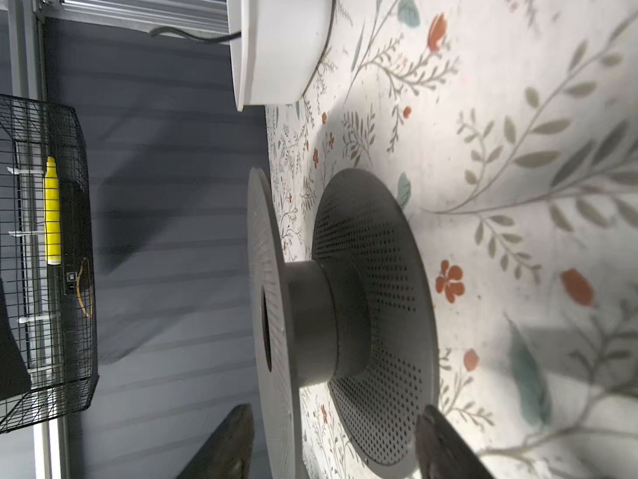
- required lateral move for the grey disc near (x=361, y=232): right
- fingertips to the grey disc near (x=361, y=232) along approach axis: 11.6 centimeters
